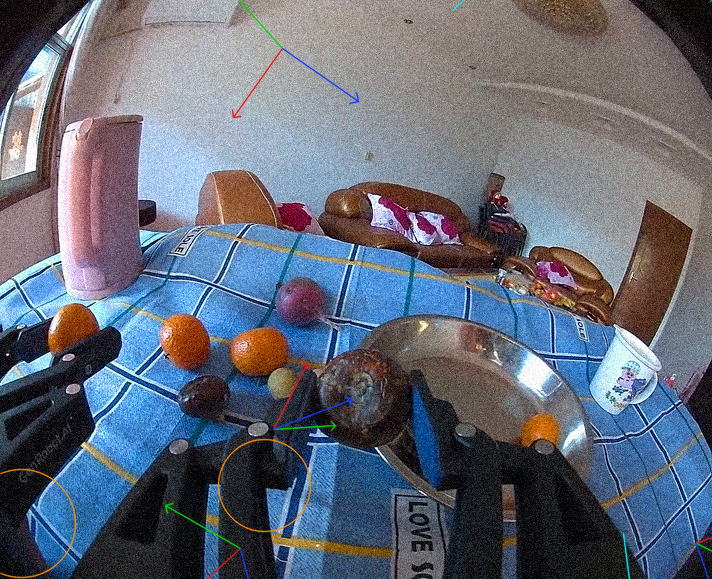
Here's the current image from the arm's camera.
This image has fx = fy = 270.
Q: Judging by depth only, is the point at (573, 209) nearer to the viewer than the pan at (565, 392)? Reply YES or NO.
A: NO
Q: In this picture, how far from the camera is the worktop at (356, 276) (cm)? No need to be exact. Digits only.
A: 34
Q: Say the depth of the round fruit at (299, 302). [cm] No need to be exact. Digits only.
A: 27
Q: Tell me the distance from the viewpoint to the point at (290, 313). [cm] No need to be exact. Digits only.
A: 27
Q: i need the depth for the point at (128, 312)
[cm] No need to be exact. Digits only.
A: 22
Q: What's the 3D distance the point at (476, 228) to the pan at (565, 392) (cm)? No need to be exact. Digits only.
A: 423
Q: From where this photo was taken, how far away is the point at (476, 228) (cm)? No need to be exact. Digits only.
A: 389
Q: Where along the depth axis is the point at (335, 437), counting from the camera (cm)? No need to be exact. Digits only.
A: 10
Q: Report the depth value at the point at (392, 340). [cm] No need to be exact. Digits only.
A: 26
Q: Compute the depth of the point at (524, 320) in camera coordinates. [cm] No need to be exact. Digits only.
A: 33
